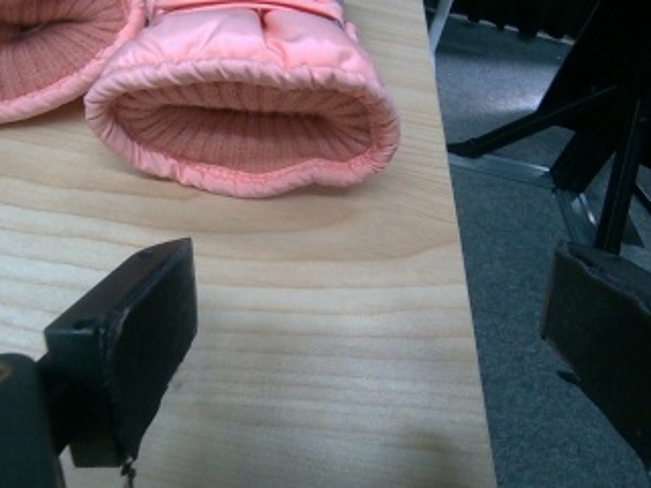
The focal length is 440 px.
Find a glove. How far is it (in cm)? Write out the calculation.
Position in the image: (241, 106)
Edges: (86, 98), (389, 98)
Size in the image = 389 - 86 = 303 px
Actual size: about 9.0 cm
Depth = focal length * actual size / size in the image = 440 * 9.0 / 303 = 13.1 cm
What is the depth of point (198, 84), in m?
0.131
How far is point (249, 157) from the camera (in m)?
0.157
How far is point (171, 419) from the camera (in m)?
0.109
